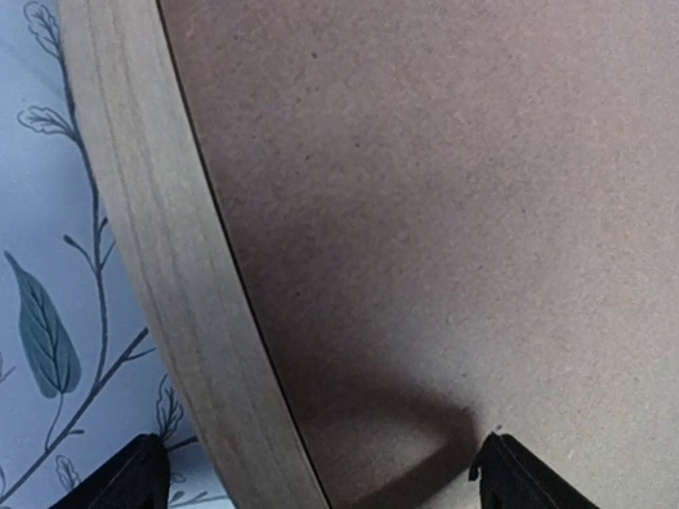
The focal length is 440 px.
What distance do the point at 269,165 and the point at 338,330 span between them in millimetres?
38

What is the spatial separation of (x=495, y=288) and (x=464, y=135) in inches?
1.47

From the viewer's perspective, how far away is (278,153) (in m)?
0.088

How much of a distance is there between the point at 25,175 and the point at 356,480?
105 mm

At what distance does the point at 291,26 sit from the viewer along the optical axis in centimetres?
8.7

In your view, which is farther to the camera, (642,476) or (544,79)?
(642,476)

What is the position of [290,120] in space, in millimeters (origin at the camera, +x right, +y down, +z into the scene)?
(-10, -28, 88)

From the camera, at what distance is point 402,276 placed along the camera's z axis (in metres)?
0.097

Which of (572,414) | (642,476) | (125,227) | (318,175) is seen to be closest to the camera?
(125,227)

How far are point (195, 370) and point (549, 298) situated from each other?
8.9 centimetres

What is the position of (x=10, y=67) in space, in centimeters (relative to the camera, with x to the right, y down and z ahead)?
(-7.4, -4.2, 7.4)

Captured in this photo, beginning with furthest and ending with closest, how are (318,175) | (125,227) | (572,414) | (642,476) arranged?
(642,476) → (572,414) → (318,175) → (125,227)

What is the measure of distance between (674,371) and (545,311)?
0.295 ft

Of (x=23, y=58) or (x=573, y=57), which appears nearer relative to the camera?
(x=23, y=58)

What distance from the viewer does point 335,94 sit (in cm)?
9.0

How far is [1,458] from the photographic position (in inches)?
3.21

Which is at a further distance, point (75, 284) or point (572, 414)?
point (572, 414)

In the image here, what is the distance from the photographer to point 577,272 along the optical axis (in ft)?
0.364

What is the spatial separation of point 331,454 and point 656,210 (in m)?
0.127

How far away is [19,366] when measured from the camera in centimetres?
8.2

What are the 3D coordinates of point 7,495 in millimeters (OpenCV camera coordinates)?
(-88, 66, 82)

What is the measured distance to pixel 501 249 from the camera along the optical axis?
10.3cm

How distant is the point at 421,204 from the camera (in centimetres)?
9.7
